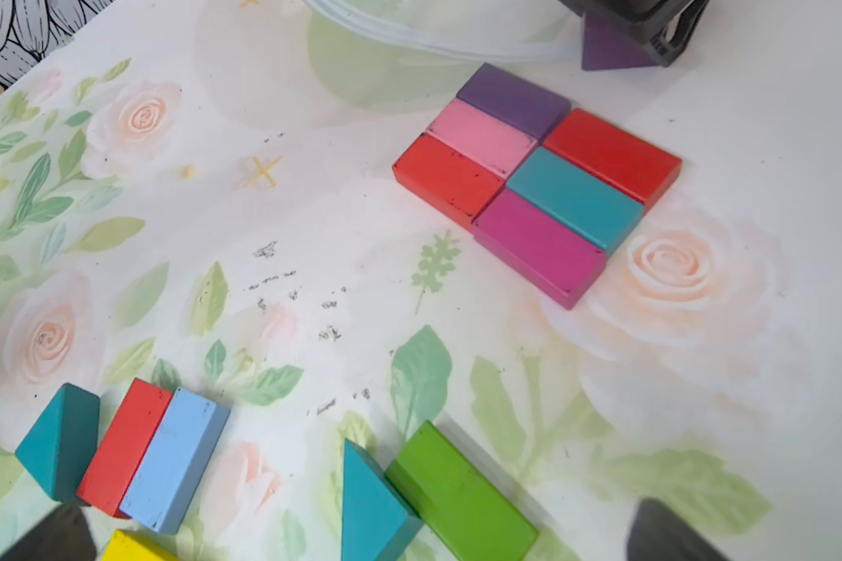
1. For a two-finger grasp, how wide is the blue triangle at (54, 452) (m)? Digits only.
0.034
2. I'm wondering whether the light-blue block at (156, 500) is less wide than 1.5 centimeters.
No.
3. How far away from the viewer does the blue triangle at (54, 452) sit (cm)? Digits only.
28.0
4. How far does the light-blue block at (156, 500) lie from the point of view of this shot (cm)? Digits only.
26.4
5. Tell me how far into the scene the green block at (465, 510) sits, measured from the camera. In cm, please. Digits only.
22.2
